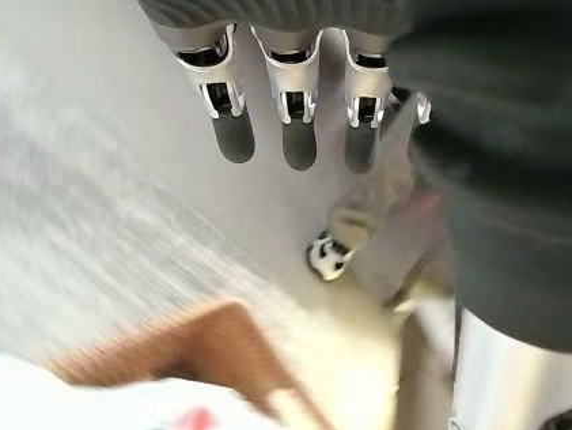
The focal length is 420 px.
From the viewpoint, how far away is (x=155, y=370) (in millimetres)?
414

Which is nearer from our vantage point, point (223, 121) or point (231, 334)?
point (223, 121)

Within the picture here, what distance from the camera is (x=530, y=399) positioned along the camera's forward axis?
0.223 feet

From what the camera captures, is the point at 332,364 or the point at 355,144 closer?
the point at 355,144

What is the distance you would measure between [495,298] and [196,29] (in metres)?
0.082

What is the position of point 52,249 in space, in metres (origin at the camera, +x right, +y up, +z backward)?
(-0.341, -0.055, -0.674)

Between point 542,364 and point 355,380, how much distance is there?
83.2 cm

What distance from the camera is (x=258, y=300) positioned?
844mm

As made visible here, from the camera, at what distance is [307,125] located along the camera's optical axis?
0.175 m

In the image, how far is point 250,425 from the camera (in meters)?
0.290

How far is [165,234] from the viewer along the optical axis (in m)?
0.835

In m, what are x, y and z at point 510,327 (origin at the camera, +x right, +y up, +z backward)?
(0.036, -0.018, -0.065)

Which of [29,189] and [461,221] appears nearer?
[461,221]

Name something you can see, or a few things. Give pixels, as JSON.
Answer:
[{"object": "basket", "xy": [219, 338]}]

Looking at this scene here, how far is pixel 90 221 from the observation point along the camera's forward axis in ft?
2.487

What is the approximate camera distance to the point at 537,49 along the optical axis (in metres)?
0.048

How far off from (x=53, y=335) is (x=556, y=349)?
62.5cm

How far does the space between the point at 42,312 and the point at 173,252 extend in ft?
0.835
